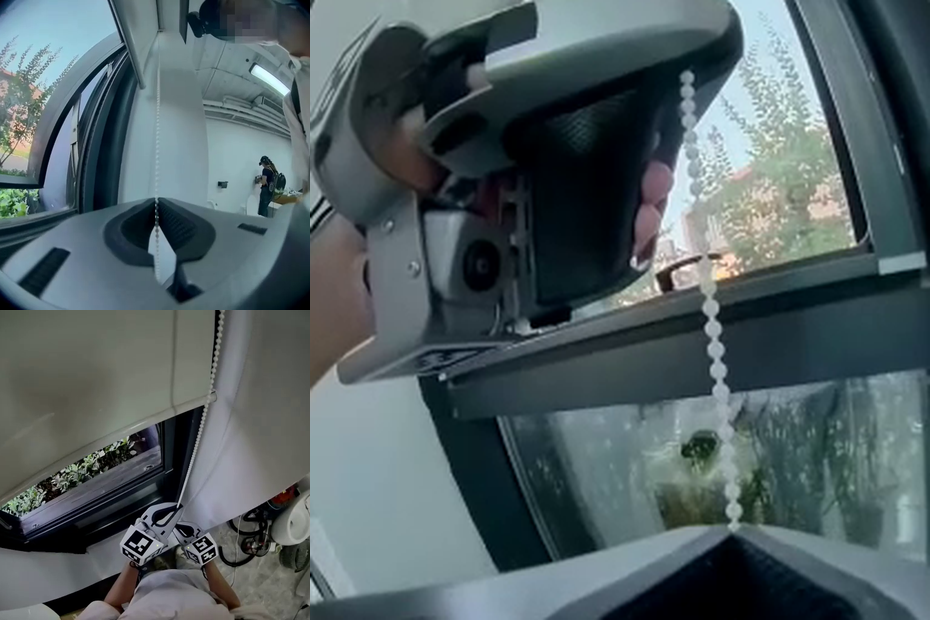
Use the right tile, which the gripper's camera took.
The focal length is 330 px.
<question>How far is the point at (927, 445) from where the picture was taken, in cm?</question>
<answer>About 22.7 centimetres</answer>
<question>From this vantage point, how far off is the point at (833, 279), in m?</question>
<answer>About 0.197 metres</answer>
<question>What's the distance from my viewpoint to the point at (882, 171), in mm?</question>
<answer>About 172 millimetres</answer>
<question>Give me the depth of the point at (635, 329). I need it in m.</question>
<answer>About 0.317 metres</answer>
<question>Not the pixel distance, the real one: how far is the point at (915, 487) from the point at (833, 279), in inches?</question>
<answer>About 11.3 inches</answer>
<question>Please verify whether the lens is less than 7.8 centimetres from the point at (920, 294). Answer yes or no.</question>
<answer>No</answer>
